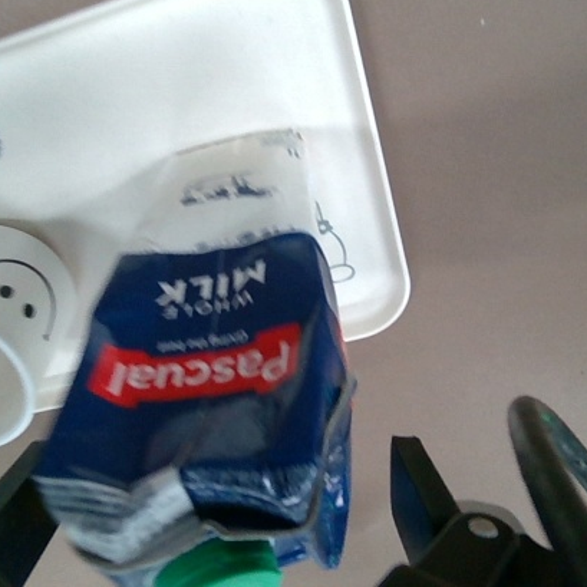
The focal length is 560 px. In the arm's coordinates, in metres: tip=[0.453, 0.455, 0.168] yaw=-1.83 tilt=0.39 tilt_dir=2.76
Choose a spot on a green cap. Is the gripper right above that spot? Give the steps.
Green cap: at (217, 564)
Where the gripper would land: (255, 205)
Gap right in the image: about 0.002 m
Gap up in the image: about 0.011 m, after correcting for the viewing angle (in raw pixels, the point is below the landing spot)
Image right, in the arm's axes = (cos(yaw), sin(yaw)) = (cos(-1.83), sin(-1.83)) = (-0.256, -0.967)
Image up, in the arm's axes = (-sin(yaw), cos(yaw)) = (0.967, -0.256)
Move = gap right * image right + gap up * image up = 0.002 * (-0.256, -0.967) + 0.011 * (0.967, -0.256) = (0.010, -0.005) m
Target = tip + move = (0.453, 0.455) + (0.010, -0.005) = (0.463, 0.450) m
Distance to move = sqrt(0.010^2 + (-0.005)^2) = 0.011 m
Lined up (within 0.02 m)? 0.011 < 0.02, so yes
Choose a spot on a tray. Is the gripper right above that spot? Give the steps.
Tray: at (35, 131)
Where the gripper would land: (255, 205)
Gap right in the image: about -0.115 m
Gap up in the image: about 0.044 m
Image right, in the arm's axes = (cos(yaw), sin(yaw)) = (cos(-1.83), sin(-1.83)) = (-0.256, -0.967)
Image up, in the arm's axes = (-sin(yaw), cos(yaw)) = (0.967, -0.256)
Move = gap right * image right + gap up * image up = -0.115 * (-0.256, -0.967) + 0.044 * (0.967, -0.256) = (0.072, 0.100) m
Target = tip + move = (0.453, 0.455) + (0.072, 0.100) = (0.525, 0.555) m
Distance to move = sqrt(0.072^2 + 0.100^2) = 0.123 m
Lined up (within 0.02 m)? 0.123 >= 0.02, so no
